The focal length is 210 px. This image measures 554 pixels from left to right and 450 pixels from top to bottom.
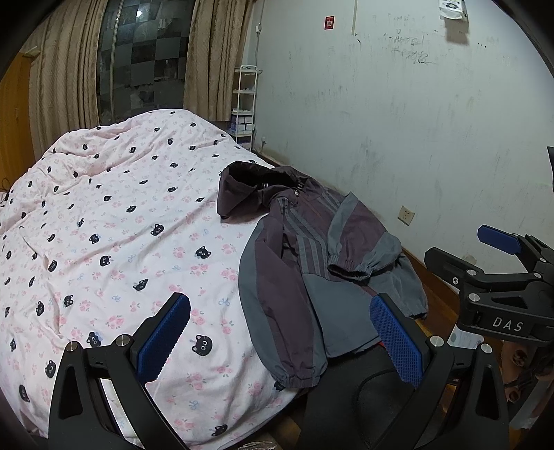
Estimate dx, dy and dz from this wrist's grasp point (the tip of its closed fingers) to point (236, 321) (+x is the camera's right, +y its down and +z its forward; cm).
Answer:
(-6.0, 9.3, 15.4)

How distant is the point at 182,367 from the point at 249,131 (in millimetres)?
2197

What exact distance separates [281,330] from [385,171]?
110.6cm

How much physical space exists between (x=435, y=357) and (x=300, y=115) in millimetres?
1699

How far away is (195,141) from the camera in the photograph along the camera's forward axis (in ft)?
2.585

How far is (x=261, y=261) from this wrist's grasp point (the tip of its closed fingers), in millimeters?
192

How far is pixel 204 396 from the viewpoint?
207mm

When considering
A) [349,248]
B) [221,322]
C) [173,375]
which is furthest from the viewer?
[349,248]

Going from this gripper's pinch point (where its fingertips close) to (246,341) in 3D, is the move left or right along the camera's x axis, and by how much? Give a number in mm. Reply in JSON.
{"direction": "left", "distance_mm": 44}

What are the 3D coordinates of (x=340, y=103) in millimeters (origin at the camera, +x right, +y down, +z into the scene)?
(403, -830, 1129)

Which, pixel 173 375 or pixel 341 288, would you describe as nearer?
pixel 173 375

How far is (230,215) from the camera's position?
44.8 cm

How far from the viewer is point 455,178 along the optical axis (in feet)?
2.355

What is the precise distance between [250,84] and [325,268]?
210.3 centimetres

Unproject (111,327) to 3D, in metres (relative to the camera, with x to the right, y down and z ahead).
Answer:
(-0.245, 0.139, 0.217)

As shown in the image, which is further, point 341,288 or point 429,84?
point 429,84

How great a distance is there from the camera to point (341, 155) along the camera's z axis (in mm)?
1280

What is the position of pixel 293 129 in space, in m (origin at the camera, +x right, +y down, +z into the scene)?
(0.126, -0.839, 1.579)

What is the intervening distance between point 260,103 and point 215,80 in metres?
0.534

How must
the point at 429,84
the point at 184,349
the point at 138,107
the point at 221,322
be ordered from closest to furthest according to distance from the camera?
1. the point at 184,349
2. the point at 221,322
3. the point at 429,84
4. the point at 138,107

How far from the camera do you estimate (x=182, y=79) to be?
5.076ft

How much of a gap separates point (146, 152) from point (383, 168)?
46.93 inches

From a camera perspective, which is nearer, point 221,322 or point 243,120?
point 221,322

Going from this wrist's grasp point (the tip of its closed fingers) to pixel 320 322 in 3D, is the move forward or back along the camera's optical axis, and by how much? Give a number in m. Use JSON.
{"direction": "forward", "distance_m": 0.122}

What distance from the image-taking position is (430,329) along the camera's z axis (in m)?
0.803

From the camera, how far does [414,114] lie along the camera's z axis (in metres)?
0.781

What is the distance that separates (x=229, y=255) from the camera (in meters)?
0.375
